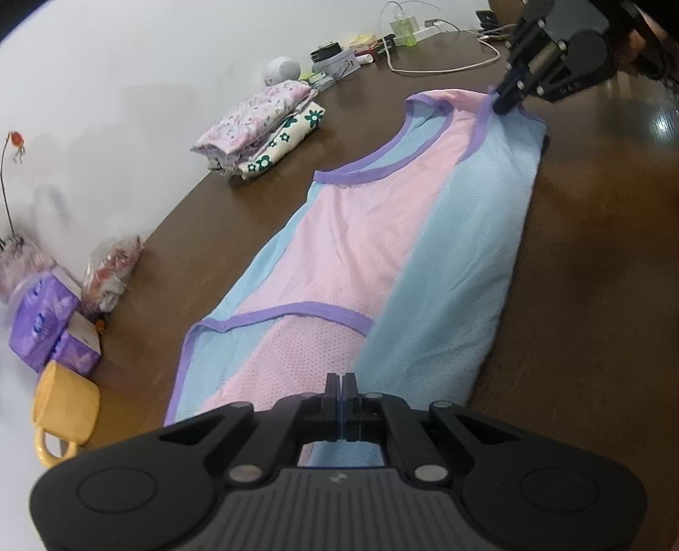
Report the depth value at the point at (155, 168). Spell it out. fifty-two centimetres
Report the depth value at the point at (436, 50). Spell it out. fifty-three centimetres
Report the depth value at the point at (186, 268). Spell it out. thirty-six centimetres
Report the depth value at the point at (242, 161). Spell it out. forty centimetres
Report the depth value at the point at (460, 459). Spell it out. seven centimetres
Report the depth value at the point at (356, 53). Spell it out. sixty-four centimetres
distance camera the point at (99, 173)
Spell it out. forty-four centimetres
distance the point at (186, 268) and the point at (155, 168)
Spell it out. thirty-three centimetres
